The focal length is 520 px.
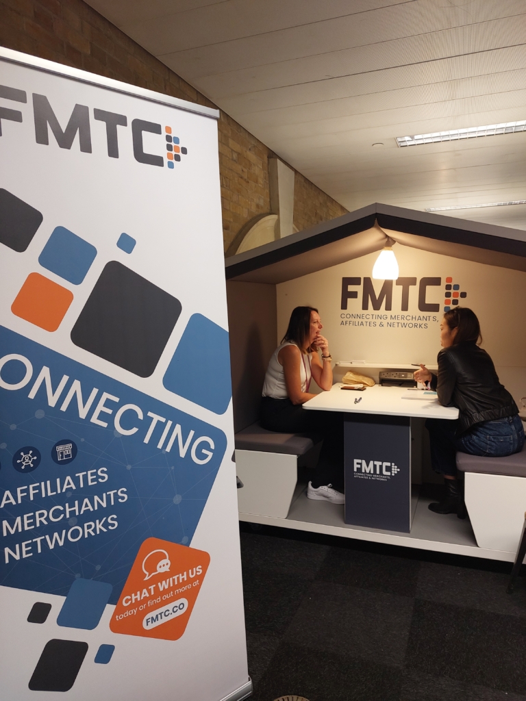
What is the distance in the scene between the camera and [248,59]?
386 cm

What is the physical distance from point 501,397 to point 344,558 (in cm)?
130

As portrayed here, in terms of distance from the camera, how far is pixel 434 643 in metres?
2.28

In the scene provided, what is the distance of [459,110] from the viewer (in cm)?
488

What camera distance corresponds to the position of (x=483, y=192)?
8.28 m

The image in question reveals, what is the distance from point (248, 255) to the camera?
3.19 m

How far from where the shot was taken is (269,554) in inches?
123

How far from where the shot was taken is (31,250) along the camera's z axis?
139 cm

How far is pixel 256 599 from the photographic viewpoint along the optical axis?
2658 mm

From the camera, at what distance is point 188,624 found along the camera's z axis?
175cm

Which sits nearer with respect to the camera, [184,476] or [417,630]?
[184,476]

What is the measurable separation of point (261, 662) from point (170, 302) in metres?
1.58

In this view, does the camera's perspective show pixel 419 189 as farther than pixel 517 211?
No

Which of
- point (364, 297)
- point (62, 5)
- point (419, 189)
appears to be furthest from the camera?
point (419, 189)

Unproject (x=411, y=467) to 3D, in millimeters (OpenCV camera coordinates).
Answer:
(1108, 869, 3891)

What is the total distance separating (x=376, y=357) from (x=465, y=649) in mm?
2315

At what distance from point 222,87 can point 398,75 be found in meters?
1.43

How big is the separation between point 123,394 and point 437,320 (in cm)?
300

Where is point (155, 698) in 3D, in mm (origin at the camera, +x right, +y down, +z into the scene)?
(-347, 1120, 1682)

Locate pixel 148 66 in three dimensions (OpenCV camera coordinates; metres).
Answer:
(-0.82, -2.04, 3.76)

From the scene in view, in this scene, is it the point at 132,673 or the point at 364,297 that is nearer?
the point at 132,673

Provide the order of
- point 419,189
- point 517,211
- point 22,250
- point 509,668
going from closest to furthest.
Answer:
point 22,250, point 509,668, point 419,189, point 517,211

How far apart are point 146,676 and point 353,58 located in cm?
403
